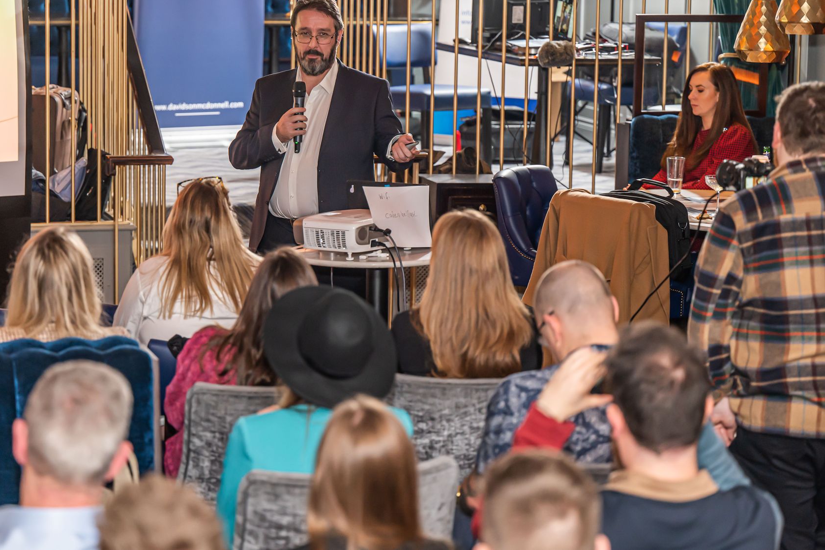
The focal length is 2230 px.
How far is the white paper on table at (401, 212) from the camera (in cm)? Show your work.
Edges: (362, 188), (429, 188)
True size ~ 22.6 cm
Apparent size = 429 - 362 = 67 px
Distance from the camera = focal length * true size / apparent size = 2230 * 22.6 / 67 = 752.2 cm
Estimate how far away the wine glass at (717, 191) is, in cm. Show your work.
Edges: (709, 175), (707, 213)
True size ~ 15.6 cm
Apparent size = sqrt((709 - 707)**2 + (213 - 175)**2) = 38 px
Distance from the camera = focal length * true size / apparent size = 2230 * 15.6 / 38 = 915.5 cm
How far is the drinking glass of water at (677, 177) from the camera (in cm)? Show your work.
Edges: (678, 156), (674, 194)
True size ~ 15.7 cm
Apparent size = sqrt((678 - 674)**2 + (194 - 156)**2) = 38 px
Distance from the camera = focal length * true size / apparent size = 2230 * 15.7 / 38 = 921.3 cm
